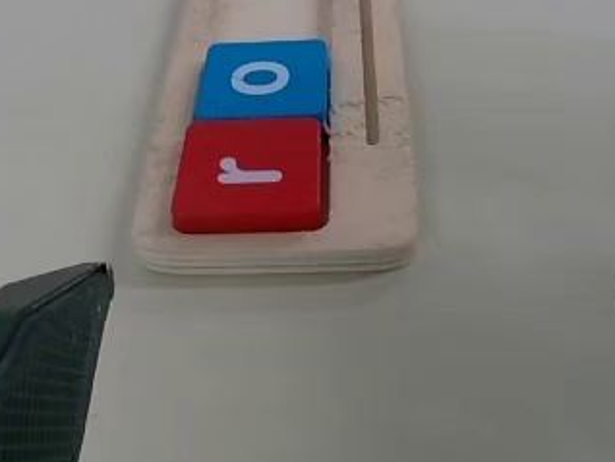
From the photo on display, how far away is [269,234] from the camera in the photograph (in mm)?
173

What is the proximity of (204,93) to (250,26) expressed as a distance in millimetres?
42

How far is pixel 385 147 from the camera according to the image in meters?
0.188

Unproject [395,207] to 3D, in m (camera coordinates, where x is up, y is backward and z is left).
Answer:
(0.005, -0.175, -0.020)

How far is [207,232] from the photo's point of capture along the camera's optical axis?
6.85 inches

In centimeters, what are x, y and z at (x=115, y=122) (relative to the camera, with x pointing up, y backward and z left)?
(3.0, -21.1, 5.3)

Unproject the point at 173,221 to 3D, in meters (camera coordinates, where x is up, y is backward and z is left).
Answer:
(0.002, -0.174, 0.030)

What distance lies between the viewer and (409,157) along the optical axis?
0.186 meters

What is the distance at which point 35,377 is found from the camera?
0.242ft

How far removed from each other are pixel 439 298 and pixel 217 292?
4.9 centimetres

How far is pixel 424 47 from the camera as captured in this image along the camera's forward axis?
0.727 feet

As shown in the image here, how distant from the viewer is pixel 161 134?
0.197 m

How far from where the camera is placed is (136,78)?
0.224 metres

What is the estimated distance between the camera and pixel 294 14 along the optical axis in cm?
23.2
